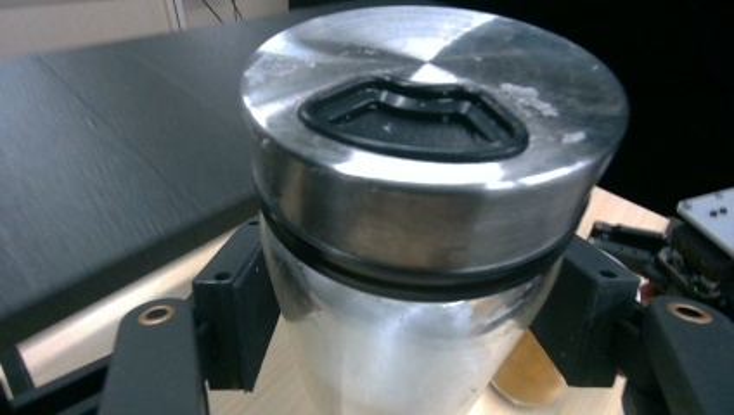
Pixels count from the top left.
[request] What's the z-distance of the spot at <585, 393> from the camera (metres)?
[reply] 0.348
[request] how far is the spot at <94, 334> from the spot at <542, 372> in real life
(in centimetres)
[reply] 39.6
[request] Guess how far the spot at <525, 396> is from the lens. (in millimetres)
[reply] 321
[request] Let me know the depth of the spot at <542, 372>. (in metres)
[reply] 0.300
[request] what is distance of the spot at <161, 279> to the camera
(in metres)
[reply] 0.396
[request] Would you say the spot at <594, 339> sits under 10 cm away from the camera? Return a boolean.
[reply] True
